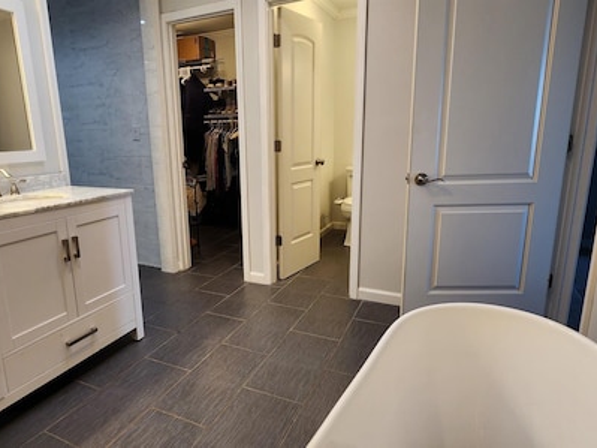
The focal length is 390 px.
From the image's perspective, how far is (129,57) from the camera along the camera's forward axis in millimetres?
2952

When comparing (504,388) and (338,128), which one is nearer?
(504,388)

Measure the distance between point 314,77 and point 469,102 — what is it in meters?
1.55

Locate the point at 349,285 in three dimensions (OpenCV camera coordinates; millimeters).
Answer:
(353, 452, 2909)

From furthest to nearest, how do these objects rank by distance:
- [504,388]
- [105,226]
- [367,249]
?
1. [367,249]
2. [105,226]
3. [504,388]

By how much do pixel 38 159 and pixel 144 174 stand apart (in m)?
1.11

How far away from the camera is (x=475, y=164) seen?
7.14 feet

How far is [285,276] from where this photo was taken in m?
3.18

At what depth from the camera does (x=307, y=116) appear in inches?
126

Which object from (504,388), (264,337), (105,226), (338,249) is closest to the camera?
(504,388)

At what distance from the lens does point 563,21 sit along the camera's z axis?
199cm

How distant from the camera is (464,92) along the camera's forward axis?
210 cm

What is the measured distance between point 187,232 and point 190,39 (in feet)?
8.65

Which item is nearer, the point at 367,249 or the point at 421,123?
the point at 421,123

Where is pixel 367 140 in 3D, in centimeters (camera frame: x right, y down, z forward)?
(43, -54, 259)

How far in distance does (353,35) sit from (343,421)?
13.6 feet

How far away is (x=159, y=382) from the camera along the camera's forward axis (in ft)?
5.97

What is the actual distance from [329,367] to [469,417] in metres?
0.74

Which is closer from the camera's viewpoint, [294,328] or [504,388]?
[504,388]

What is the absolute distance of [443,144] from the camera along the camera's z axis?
7.13ft

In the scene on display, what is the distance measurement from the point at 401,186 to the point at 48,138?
2.21 m

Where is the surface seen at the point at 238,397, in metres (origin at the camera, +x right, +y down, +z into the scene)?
(-0.28, 0.80, 1.75)

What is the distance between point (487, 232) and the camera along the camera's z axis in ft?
7.45
